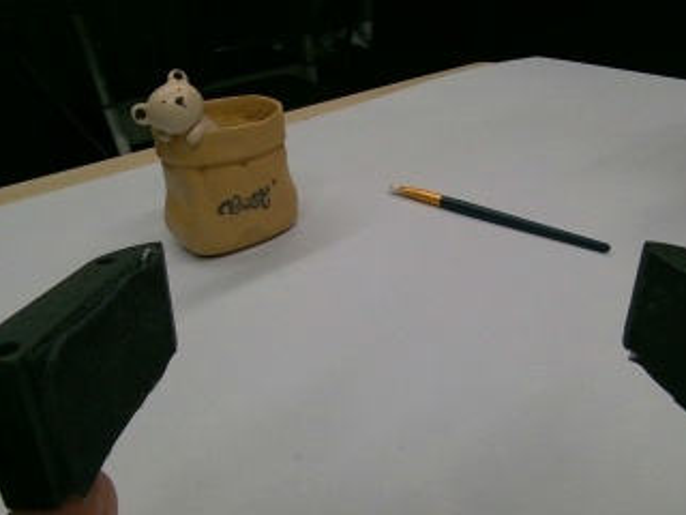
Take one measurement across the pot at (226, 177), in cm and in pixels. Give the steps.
Actual size ≈ 9.2 cm
Opposite edges: (200, 92), (249, 245)
Size in the image = √((249 - 200)² + (245 - 92)²) = 161 px
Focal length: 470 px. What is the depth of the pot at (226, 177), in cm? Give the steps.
Depth = focal length × actual size / size in the image = 470 × 9.2 / 161 = 26.9 cm
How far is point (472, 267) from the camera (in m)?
0.268
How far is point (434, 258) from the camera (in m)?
0.277
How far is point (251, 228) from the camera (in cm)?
28.7
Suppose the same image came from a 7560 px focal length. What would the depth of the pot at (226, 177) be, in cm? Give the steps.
Depth = focal length × actual size / size in the image = 7560 × 9.2 / 161 = 432.0 cm
